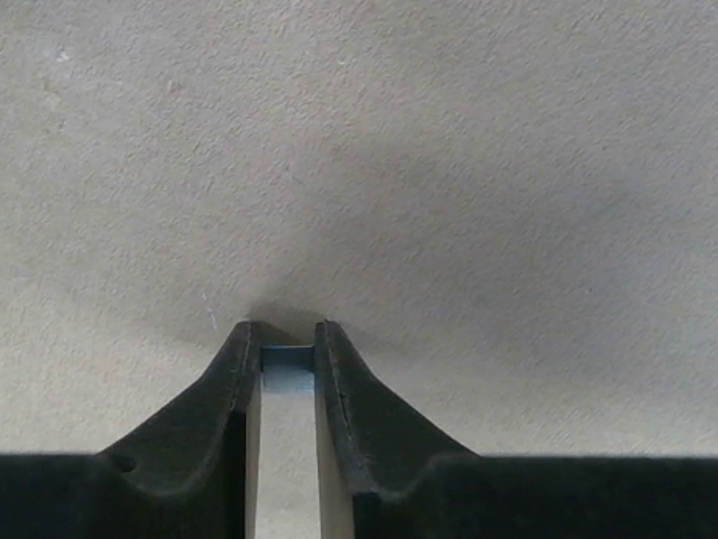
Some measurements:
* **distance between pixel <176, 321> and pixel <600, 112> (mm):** 97
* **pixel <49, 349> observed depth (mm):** 151
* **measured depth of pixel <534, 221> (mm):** 142
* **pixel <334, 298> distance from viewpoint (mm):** 148
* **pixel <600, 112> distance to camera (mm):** 131
